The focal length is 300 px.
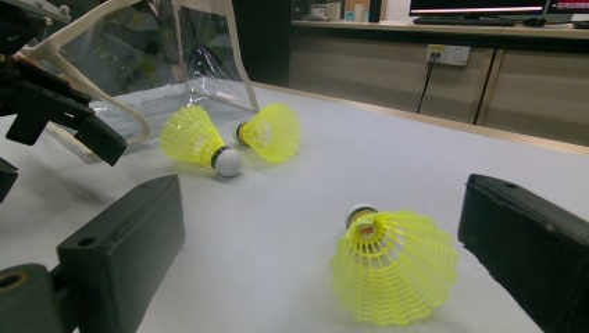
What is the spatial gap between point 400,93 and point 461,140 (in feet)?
4.018

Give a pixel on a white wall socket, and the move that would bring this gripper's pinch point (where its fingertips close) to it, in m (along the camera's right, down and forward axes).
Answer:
[448,54], offset (0.669, -0.501, 1.202)

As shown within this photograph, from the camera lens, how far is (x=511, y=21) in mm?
1271

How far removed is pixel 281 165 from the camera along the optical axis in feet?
1.052

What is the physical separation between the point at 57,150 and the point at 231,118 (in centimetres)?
21.7

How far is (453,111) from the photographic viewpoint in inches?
55.02

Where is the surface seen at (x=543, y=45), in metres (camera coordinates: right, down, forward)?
(0.933, -0.455, 1.115)

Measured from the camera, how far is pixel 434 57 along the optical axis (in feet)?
4.432

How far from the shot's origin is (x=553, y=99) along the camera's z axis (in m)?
1.162

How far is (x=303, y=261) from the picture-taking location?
0.200 m

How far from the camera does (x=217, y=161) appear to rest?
0.943ft

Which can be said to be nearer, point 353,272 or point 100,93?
point 353,272

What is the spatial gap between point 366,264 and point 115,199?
217mm

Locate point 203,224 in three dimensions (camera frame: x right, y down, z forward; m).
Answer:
(-0.070, 0.045, 0.235)

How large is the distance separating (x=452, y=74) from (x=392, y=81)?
273 mm

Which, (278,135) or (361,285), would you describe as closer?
(361,285)

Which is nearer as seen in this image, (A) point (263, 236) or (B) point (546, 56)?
(A) point (263, 236)

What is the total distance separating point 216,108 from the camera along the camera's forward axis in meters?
0.489
